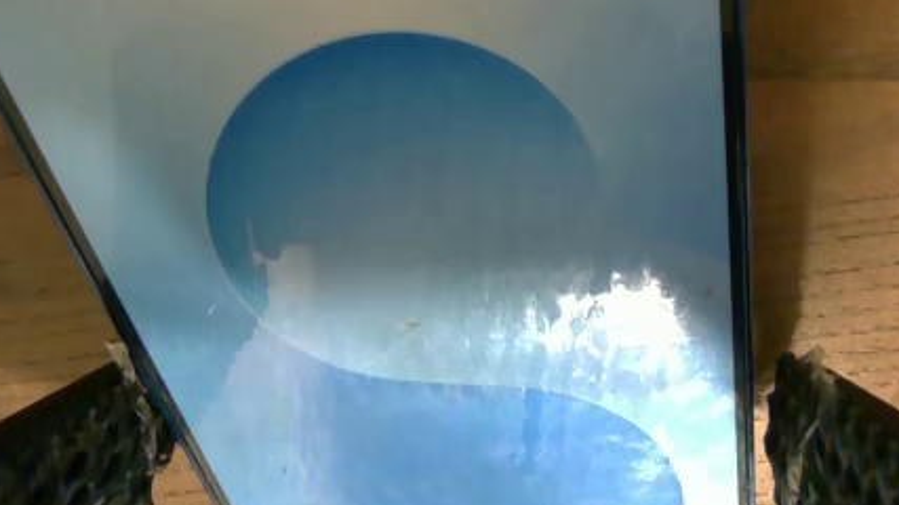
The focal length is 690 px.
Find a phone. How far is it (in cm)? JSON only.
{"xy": [337, 1], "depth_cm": 7.2}
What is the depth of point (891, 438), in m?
0.07
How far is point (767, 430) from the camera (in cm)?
10.1
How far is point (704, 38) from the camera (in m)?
0.07
